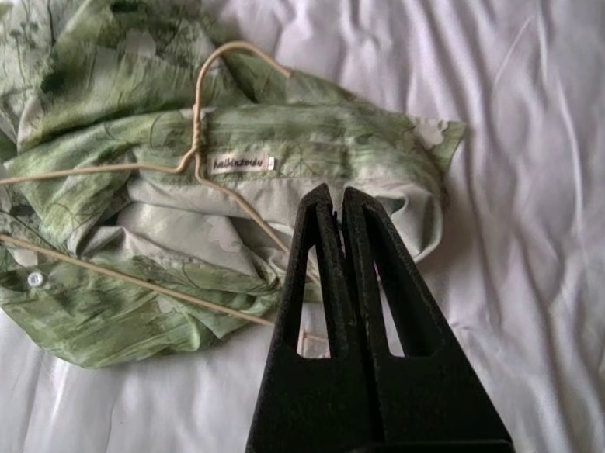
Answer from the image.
the light green flowered shirt at (113, 42) depth from viewpoint - 15.3 inches
estimated depth of the bed at (580, 136) - 19.2 inches
camera depth of the spot at (234, 425) - 17.8 inches
the spot at (37, 139) camera depth - 16.0 inches
camera range to the spot at (553, 227) - 19.1 inches
